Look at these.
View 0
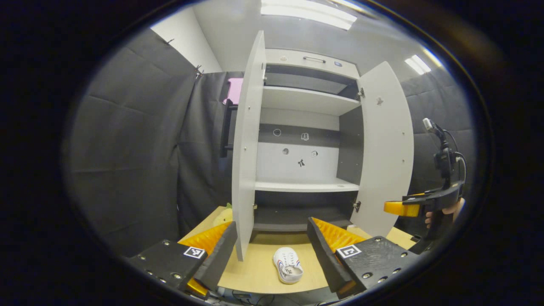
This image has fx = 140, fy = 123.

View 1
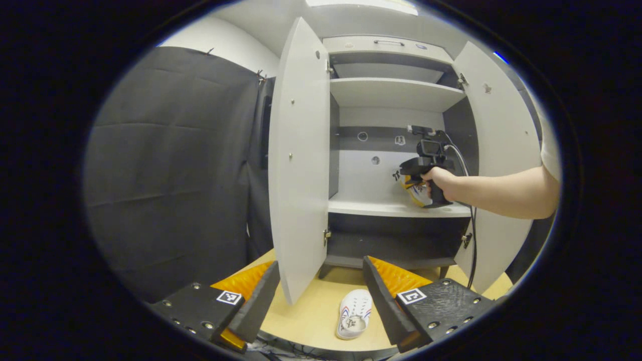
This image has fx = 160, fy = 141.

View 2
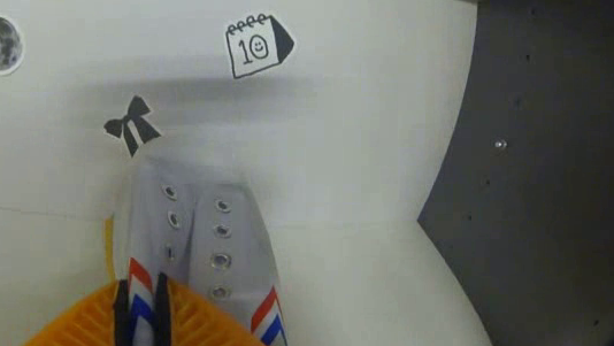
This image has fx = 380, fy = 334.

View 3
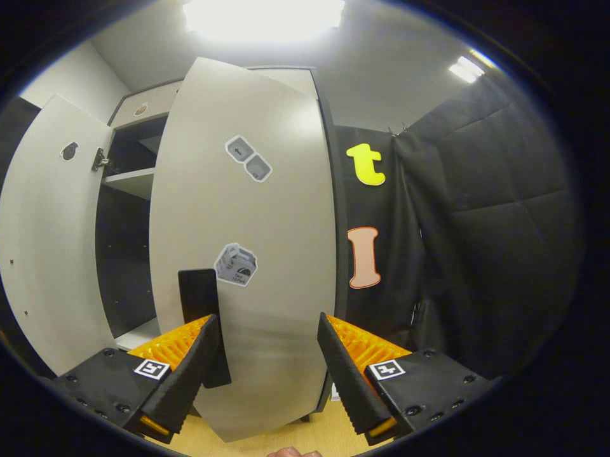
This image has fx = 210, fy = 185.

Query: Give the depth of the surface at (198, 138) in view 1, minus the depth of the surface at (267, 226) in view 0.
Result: 209 mm
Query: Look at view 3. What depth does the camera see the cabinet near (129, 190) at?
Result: approx. 365 mm
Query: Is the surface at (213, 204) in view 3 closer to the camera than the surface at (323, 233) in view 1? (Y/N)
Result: Y
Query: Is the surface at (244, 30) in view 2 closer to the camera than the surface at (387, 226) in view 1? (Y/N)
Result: Y
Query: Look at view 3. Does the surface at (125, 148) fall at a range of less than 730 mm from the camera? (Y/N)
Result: Y
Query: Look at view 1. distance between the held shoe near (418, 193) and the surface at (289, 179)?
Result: approx. 348 mm
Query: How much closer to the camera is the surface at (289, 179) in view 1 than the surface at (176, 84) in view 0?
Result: 498 mm
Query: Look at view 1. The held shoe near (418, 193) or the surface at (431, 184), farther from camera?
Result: the held shoe near (418, 193)
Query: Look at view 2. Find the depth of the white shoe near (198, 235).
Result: approx. 182 mm
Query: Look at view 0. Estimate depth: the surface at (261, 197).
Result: approx. 741 mm
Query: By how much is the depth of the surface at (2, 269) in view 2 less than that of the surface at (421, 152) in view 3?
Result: 632 mm
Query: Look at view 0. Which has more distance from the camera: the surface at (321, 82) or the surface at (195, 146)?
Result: the surface at (195, 146)
